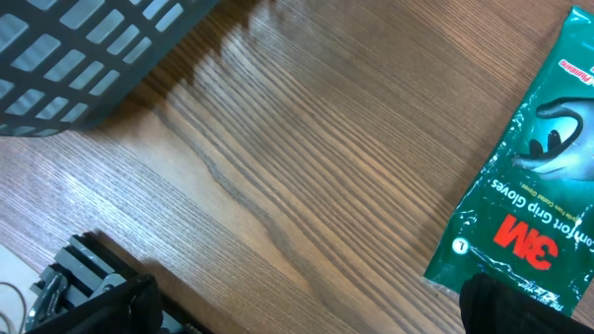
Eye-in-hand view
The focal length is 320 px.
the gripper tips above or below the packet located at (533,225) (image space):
Below.
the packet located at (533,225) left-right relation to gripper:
Right.
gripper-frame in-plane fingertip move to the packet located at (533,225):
Right by 20 cm; down by 9 cm.
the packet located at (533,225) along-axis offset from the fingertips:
17 cm.
